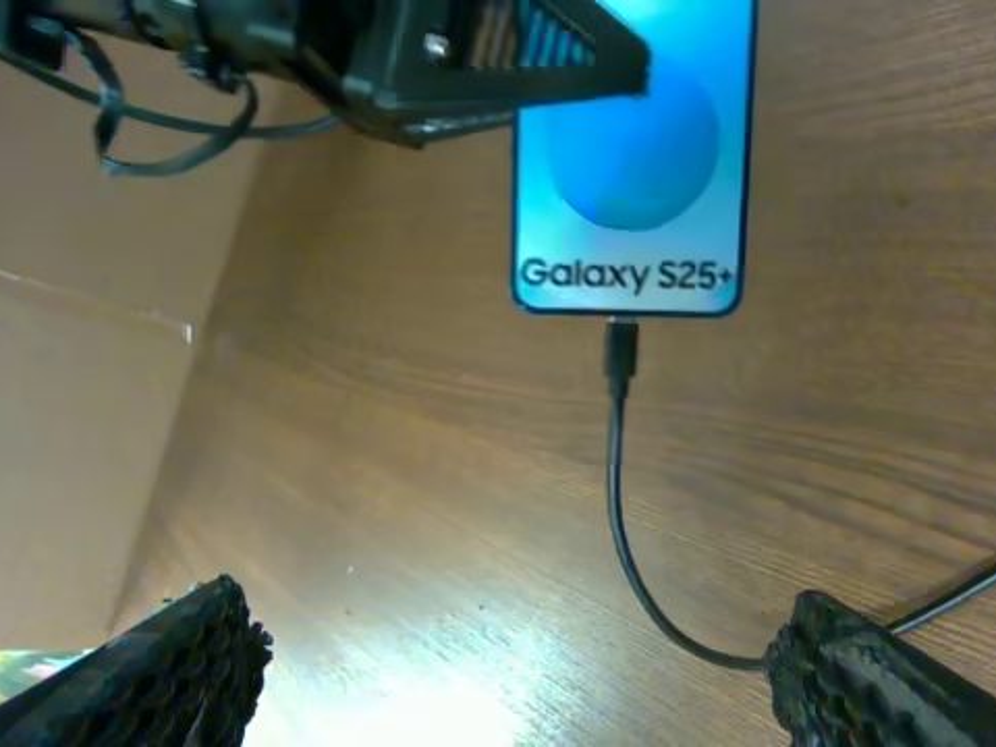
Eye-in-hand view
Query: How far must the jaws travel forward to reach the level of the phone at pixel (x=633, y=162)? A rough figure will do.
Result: About 15 cm.
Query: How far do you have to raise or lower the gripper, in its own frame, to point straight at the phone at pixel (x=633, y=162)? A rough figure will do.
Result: Move 4 cm up.
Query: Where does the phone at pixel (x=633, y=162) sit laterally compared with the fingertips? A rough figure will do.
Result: Looks like 3 cm right.
